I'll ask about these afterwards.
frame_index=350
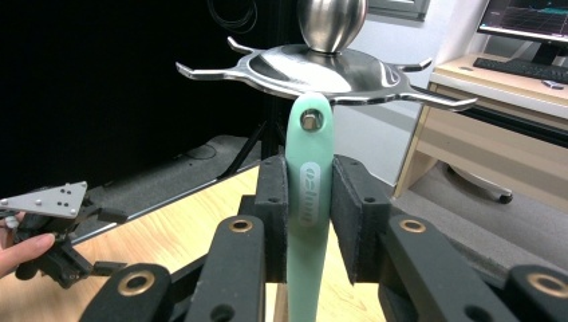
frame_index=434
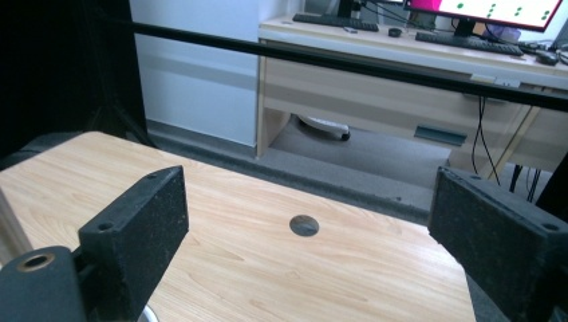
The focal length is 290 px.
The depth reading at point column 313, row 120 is 76.9 inches.
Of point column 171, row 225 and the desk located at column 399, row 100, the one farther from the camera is the desk located at column 399, row 100.
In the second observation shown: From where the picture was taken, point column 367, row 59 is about 49.0 inches away.
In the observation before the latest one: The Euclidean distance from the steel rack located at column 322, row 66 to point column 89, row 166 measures 63.6 inches.
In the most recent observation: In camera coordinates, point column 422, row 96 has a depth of 50.2 inches.
